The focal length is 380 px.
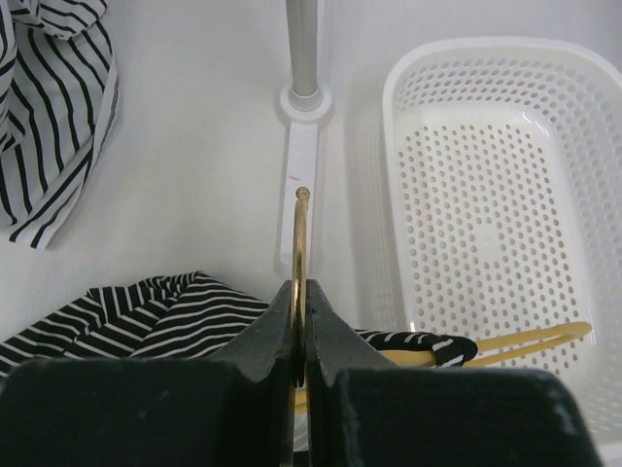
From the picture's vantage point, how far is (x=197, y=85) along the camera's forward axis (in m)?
0.42

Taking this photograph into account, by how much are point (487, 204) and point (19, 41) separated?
0.52 meters

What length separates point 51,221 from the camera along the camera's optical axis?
1.185 ft

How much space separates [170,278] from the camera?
35.0 cm

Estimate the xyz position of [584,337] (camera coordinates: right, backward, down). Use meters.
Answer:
(0.274, -0.377, 0.101)

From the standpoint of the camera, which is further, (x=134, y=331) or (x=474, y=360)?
(x=474, y=360)

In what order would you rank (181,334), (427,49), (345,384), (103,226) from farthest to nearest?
(103,226) > (427,49) > (181,334) > (345,384)

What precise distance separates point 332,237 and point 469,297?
0.15 meters

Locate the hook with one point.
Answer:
(300, 224)

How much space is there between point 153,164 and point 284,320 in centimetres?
34.9

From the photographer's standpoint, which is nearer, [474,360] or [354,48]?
[474,360]

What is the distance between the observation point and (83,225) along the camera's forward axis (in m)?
0.38

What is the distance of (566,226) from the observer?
0.41 m

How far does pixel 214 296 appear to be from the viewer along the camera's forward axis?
12.85 inches

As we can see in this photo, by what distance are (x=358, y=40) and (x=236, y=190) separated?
9.23 inches

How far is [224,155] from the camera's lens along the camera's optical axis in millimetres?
404

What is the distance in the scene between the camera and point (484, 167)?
415mm

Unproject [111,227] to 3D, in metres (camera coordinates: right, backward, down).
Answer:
(-0.200, -0.378, -0.010)
